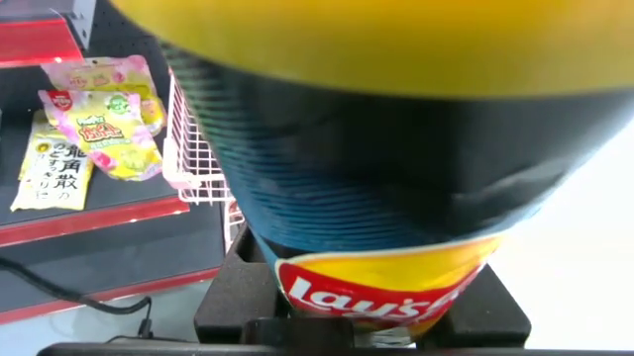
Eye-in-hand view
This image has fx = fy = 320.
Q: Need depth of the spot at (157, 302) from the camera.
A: 41.5 inches
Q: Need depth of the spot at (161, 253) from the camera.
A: 40.3 inches
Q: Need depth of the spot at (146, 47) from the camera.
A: 24.4 inches
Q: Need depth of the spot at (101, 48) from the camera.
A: 23.6 inches
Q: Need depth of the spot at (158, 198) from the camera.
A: 27.4 inches
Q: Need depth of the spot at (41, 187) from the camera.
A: 26.0 inches
